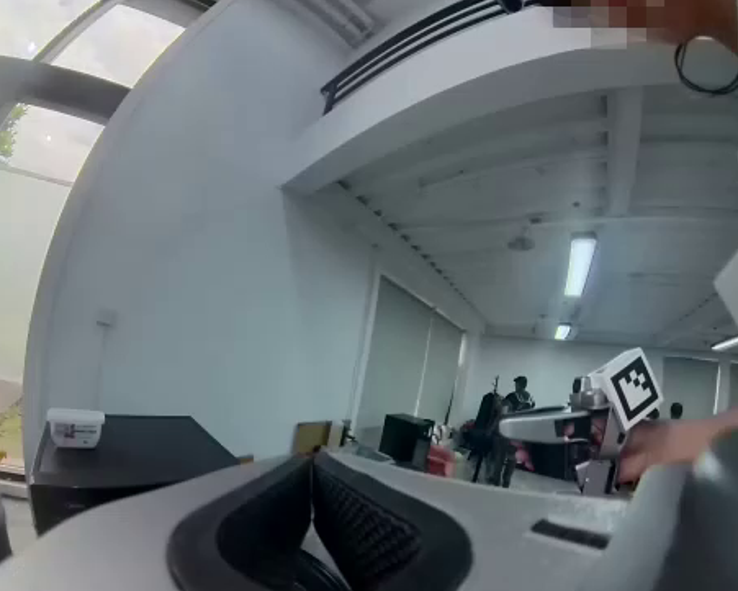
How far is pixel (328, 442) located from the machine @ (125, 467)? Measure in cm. 176.2
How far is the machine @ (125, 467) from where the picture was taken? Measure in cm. 34.4
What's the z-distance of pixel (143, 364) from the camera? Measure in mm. 903
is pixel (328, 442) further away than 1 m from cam Yes.
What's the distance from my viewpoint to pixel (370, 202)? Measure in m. 2.327
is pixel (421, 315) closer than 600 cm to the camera Yes.
